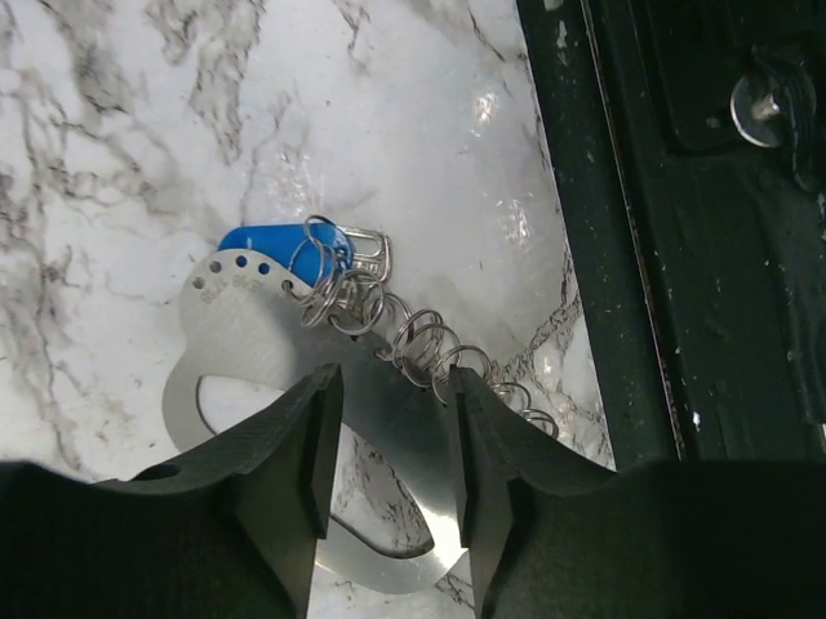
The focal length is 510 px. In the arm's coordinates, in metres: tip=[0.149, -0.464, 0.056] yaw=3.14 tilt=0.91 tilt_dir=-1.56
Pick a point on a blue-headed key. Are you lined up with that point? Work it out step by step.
Blue-headed key: pixel (285, 241)
Spot straight below the gripper: (400, 371)
Error right in the picture: about -0.041 m
Error up in the picture: about 0.047 m
Picture right, in the arm's axes = (cos(yaw), sin(yaw)) = (cos(3.14), sin(3.14)) = (-1.000, 0.002)
Picture up, in the arm's axes = (-sin(yaw), cos(yaw)) = (-0.002, -1.000)
Move = error right * picture right + error up * picture up = -0.041 * (-1.000, 0.002) + 0.047 * (-0.002, -1.000) = (0.041, -0.047) m
New position = tip + move = (0.149, -0.464) + (0.041, -0.047) = (0.190, -0.511) m
Length of the move = sqrt(0.041^2 + (-0.047)^2) = 0.062 m
Lined up (within 0.02 m)? 0.062 >= 0.02, so no
